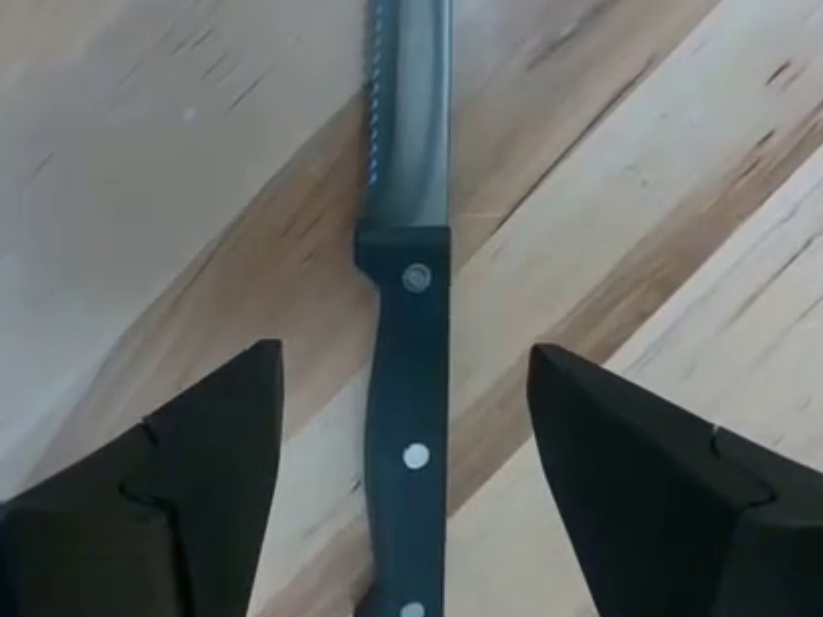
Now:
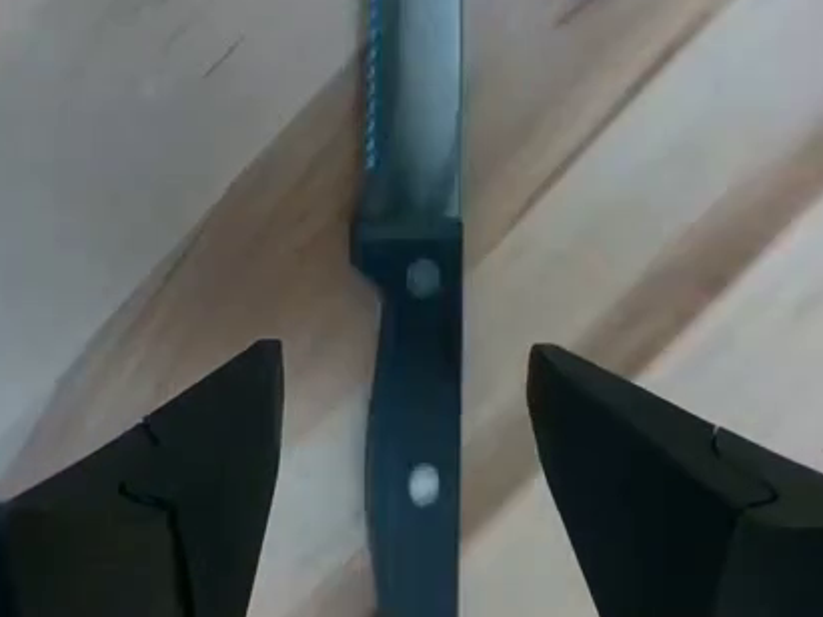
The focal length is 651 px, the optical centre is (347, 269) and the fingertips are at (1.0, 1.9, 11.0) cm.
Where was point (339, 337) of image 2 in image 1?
[343, 329]
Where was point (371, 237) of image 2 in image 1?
[372, 242]
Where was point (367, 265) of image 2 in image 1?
[369, 266]
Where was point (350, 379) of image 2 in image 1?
[352, 366]
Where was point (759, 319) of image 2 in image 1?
[707, 316]
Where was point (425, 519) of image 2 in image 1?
[416, 494]
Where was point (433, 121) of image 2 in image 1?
[424, 145]
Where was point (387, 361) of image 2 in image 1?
[384, 350]
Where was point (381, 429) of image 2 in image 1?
[378, 412]
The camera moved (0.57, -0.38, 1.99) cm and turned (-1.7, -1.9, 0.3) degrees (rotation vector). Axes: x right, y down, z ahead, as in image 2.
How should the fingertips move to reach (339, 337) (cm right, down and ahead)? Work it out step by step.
Match in image 1: (343, 329)
Lens distortion: small
Without the rotation = (343, 329) rotated by (1.7, 1.9, -0.3) degrees = (365, 310)
Disparity in y = 310 - 337 = -27 px
Pixels from centre = 310 - 269 = 41 px
Depth = (focal length * move down - pixels from centre * move ahead) / disparity = (651 * (-0.38) - 41 * 1.99) / (-27) = (-247.38 - 81.59) / (-27) = -328.97 / (-27) = 12.2 cm
Right of the camera = (x - centre x) * depth / focal length = (339 - 347) * 12.2 / 651 = -0.1 cm
Down from the camera = (y - centre y) * depth / focal length = (337 - 269) * 12.2 / 651 = 1.3 cm
Offset = (right, down, depth) - fingertips = (-0.1, 1.3, 12.2) - (1.0, 1.9, 11.0) = (-1.1, -0.6, 1.2) cm
Between the fingers? maybe
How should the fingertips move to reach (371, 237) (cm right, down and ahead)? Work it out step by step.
Match in image 1: (372, 242)
Lens distortion: small
Without the rotation = (372, 242) rotated by (1.7, 1.9, -0.3) degrees = (394, 222)
Disparity in x = 394 - 371 = 23 px
Pixels from centre = 394 - 347 = 47 px
Depth = (focal length * move right - pixels from centre * move ahead) / disparity = (651 * 0.57 - 47 * 1.99) / 23 = (371.07 - 93.53) / 23 = 277.54 / 23 = 12.1 cm
Right of the camera = (x - centre x) * depth / focal length = (371 - 347) * 12.1 / 651 = 0.4 cm
Down from the camera = (y - centre y) * depth / focal length = (237 - 269) * 12.1 / 651 = -0.6 cm
Offset = (right, down, depth) - fingertips = (0.4, -0.6, 12.1) - (1.0, 1.9, 11.0) = (-0.6, -2.5, 1.1) cm
Between the fingers? no
